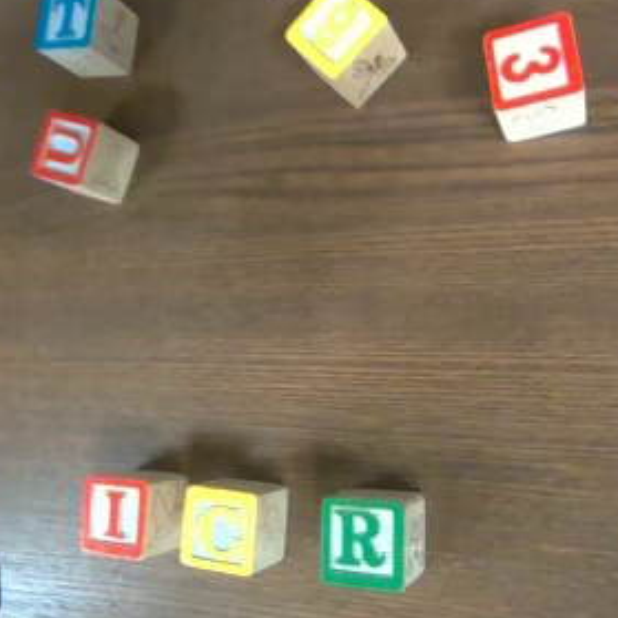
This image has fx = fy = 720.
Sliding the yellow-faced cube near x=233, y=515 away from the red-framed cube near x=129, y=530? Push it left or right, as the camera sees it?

right

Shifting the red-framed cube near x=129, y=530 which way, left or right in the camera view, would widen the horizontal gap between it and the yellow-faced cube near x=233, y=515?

left

